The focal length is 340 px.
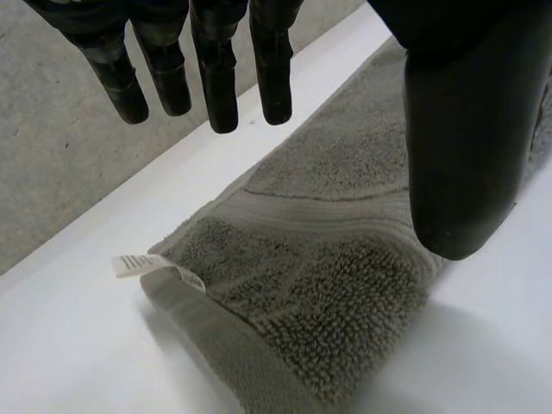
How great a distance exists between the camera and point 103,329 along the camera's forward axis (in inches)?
9.56

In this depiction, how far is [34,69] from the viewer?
1.640ft

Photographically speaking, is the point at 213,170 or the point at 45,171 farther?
the point at 45,171

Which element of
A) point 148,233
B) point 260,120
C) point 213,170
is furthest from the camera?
point 260,120

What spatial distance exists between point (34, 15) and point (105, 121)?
168 millimetres

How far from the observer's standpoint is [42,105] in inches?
20.16

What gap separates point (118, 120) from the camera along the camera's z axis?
1.895 ft

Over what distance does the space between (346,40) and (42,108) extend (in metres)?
0.520

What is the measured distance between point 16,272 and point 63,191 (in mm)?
145

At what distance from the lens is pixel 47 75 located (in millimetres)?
510

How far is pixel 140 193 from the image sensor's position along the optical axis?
0.481 metres

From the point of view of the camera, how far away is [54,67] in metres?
0.513

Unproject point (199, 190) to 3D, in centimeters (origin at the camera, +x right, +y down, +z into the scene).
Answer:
(-8.4, -2.2, 37.1)

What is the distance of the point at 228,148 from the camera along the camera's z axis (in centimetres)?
44.3

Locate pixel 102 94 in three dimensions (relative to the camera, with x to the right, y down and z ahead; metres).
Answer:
(-0.289, -0.191, 0.557)

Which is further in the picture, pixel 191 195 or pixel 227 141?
pixel 227 141

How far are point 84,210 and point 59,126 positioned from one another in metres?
0.140
